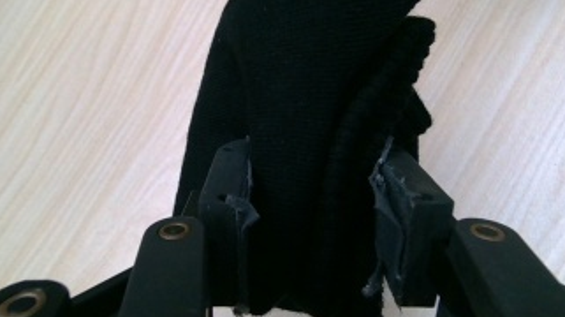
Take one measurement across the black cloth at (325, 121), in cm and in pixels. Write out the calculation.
Physical size ≈ 6.7 cm
Edges: (199, 93), (415, 142)
Size in the image = √((415 − 199)² + (142 − 93)²) = 221 px
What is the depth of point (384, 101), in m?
0.09
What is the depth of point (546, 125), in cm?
18.6
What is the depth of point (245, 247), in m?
0.08
